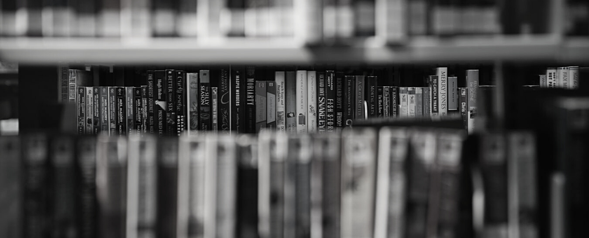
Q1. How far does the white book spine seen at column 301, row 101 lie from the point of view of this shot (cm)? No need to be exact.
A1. About 172 centimeters from the camera.

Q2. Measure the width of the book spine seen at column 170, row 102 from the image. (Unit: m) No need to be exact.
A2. It's about 0.03 meters across.

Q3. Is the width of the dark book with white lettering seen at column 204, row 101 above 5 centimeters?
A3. No

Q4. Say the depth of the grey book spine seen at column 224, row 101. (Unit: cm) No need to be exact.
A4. 172 centimeters or so.

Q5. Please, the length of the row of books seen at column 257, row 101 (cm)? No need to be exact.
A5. Around 120 centimeters, longest side.

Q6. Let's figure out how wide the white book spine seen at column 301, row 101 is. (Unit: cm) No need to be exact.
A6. I'd say 3 centimeters.

